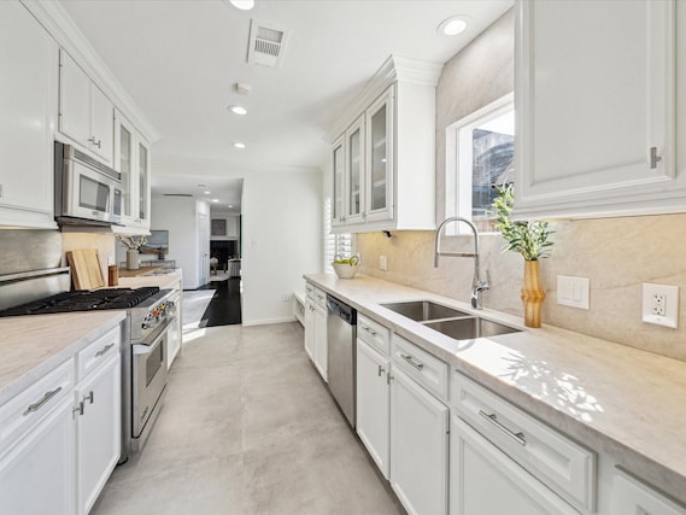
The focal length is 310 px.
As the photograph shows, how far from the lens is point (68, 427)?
1299mm

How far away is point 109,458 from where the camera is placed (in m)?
1.67

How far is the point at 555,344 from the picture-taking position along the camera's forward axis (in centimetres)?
114

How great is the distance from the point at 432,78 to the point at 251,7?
1.21 meters

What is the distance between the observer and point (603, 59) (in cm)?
85

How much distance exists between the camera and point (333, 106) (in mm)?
2806

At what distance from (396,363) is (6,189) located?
186cm

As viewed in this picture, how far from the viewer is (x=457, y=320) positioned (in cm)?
161

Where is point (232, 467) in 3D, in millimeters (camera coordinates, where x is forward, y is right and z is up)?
(1878, -649, -1236)

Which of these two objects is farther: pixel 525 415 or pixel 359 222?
pixel 359 222

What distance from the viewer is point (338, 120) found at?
306 cm

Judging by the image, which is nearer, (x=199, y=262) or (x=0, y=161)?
(x=0, y=161)

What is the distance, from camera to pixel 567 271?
1.30 metres

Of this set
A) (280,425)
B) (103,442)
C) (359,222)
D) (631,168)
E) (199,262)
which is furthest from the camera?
(199,262)

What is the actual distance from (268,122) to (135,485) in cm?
302

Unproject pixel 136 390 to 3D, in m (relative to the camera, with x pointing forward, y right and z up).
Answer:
(1.89, -1.20, -0.78)

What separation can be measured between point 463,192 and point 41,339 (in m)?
2.31

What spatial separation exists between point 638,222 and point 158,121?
3.78 meters

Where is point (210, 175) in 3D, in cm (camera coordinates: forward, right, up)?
(471, -194, 121)

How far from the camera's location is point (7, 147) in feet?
4.61

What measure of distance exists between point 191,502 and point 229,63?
2617 millimetres

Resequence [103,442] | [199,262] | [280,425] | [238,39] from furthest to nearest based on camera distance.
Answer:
1. [199,262]
2. [280,425]
3. [238,39]
4. [103,442]

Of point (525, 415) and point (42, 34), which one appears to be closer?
point (525, 415)
